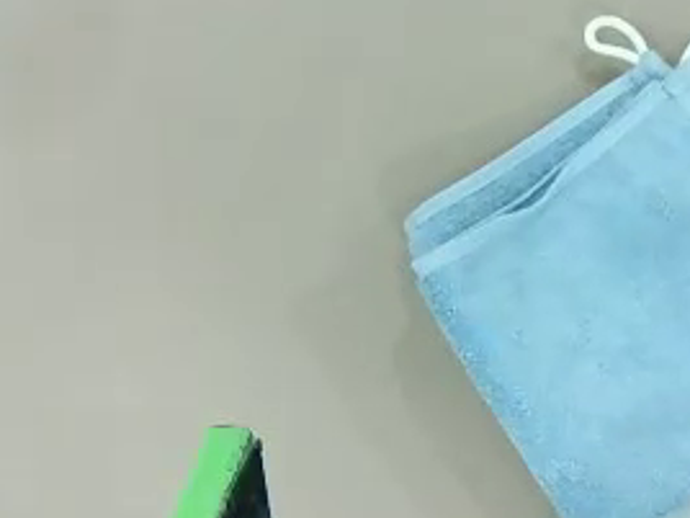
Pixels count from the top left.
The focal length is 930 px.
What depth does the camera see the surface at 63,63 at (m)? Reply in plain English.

The surface at 63,63 sits 0.475 meters from the camera.

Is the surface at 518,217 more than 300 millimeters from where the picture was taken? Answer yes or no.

yes

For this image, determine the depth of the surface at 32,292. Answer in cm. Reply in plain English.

The camera is separated from the surface at 32,292 by 47.4 centimeters.

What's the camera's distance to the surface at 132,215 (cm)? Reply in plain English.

The range from the camera to the surface at 132,215 is 46.9 centimeters.

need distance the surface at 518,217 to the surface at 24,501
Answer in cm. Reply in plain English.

The vector from the surface at 518,217 to the surface at 24,501 has a length of 29.9 centimeters.

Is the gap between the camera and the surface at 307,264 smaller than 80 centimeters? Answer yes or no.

yes

